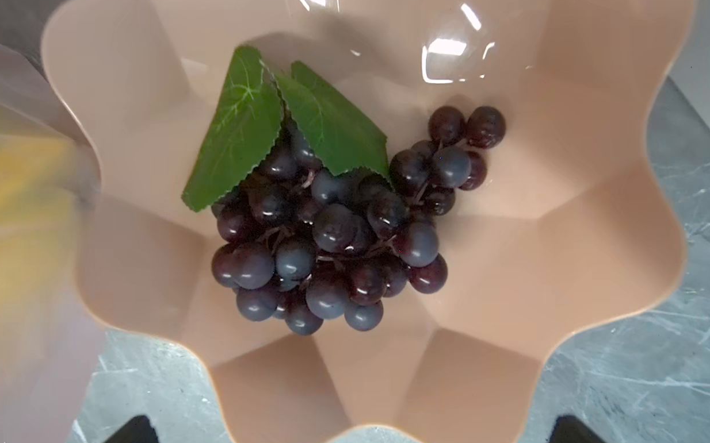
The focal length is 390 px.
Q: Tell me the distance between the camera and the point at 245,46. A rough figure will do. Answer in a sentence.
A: It's 0.18 m away.
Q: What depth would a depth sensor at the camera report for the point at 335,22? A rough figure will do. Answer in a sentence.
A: Its depth is about 0.20 m.
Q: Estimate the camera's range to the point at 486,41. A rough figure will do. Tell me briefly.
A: 0.19 m.
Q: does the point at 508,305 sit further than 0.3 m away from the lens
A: no
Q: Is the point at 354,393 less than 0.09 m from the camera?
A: no
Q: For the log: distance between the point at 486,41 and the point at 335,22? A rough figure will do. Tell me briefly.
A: Close to 0.08 m.
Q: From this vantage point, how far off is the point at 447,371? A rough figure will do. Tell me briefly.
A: Looks like 0.19 m.
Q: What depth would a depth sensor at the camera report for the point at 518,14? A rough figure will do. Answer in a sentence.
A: The camera is 0.18 m from the point at 518,14.
